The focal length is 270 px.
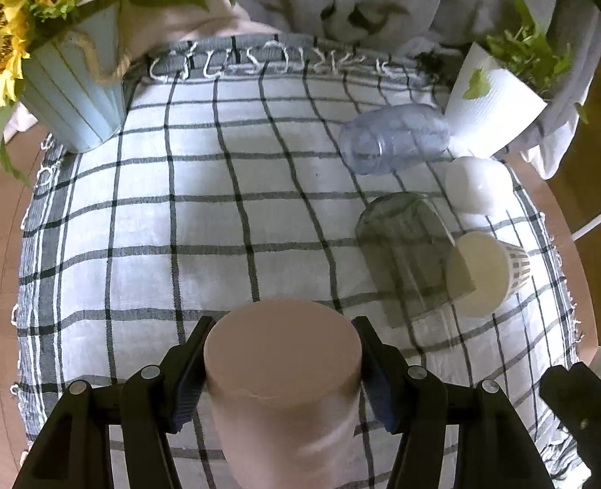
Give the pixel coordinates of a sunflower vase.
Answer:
(70, 93)

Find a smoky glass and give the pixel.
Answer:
(408, 257)

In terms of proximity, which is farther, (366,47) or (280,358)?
(366,47)

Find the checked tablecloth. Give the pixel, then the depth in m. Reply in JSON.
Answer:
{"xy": [209, 228], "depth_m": 0.207}

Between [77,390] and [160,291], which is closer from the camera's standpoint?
[77,390]

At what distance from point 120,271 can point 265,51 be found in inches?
13.15

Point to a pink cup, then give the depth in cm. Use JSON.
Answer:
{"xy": [284, 397], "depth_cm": 6.9}

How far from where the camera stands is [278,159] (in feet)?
0.824

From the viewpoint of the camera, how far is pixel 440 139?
0.246m

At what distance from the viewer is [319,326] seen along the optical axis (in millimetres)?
94

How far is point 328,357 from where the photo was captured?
8.2 centimetres

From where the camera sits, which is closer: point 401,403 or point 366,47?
point 401,403

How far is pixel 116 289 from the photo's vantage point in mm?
170

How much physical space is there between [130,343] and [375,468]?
0.209 metres

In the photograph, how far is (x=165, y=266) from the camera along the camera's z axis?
0.186 metres

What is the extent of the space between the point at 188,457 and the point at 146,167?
0.257 m

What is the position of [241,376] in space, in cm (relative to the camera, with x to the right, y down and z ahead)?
(-1.8, 4.1, 7.3)

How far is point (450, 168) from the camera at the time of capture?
255 millimetres

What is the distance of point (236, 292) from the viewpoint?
0.619 ft

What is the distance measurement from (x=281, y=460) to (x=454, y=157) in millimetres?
385

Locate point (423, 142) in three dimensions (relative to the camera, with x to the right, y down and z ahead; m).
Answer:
(0.129, -0.106, 0.242)
